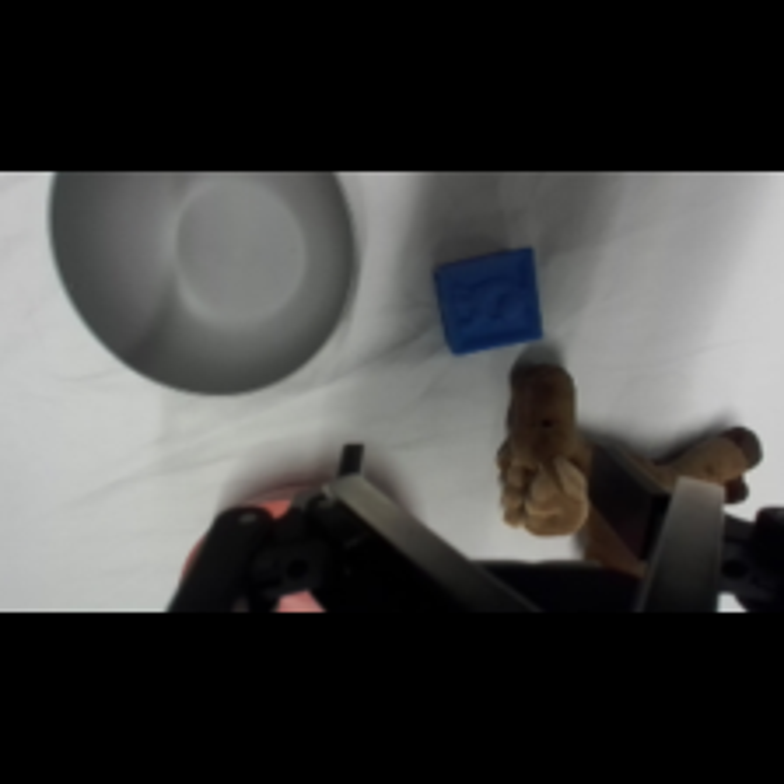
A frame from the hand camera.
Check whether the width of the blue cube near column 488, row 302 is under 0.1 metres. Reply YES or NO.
YES
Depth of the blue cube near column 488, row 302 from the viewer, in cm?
26.0 centimetres
